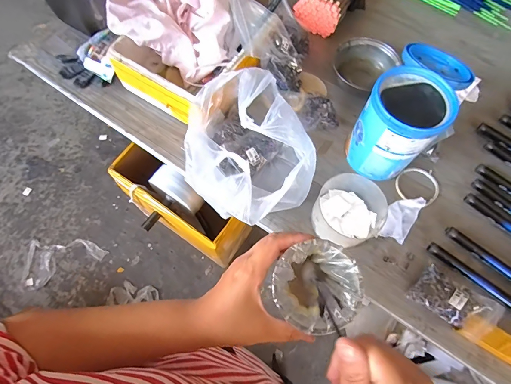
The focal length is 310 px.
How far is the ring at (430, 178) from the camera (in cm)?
61.6
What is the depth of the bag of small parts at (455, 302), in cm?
51.1
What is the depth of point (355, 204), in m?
0.522
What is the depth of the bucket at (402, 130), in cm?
56.3
